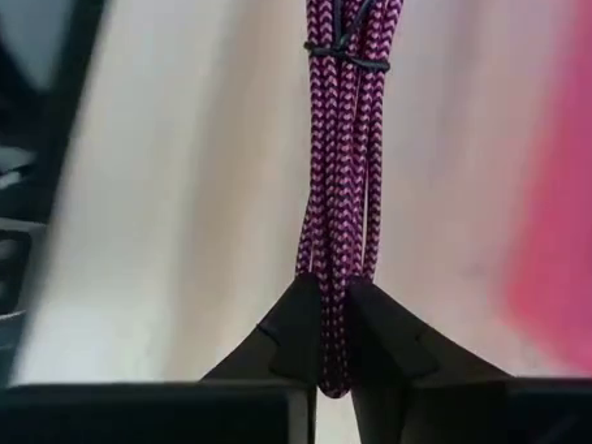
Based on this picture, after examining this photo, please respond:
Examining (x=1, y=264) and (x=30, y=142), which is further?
(x=30, y=142)

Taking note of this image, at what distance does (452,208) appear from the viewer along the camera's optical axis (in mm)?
192

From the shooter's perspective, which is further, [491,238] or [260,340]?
[491,238]

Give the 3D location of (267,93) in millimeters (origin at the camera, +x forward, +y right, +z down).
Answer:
(201, -14, -61)

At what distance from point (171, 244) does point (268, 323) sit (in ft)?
0.44

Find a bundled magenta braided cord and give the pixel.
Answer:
(341, 163)

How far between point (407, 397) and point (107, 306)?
17.4 centimetres

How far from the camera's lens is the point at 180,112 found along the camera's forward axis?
8.01 inches

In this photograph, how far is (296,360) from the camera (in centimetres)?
6.4

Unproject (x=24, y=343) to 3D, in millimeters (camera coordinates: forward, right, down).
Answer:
(200, -129, 58)

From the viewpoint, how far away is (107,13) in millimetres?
210

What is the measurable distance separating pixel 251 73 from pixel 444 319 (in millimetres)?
145

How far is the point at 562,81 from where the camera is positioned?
192 mm

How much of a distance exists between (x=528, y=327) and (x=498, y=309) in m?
0.01

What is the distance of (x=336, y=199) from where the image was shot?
10.4 cm

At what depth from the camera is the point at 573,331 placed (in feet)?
0.61

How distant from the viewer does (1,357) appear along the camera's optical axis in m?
0.20

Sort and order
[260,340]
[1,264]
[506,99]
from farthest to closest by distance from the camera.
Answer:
[506,99]
[1,264]
[260,340]
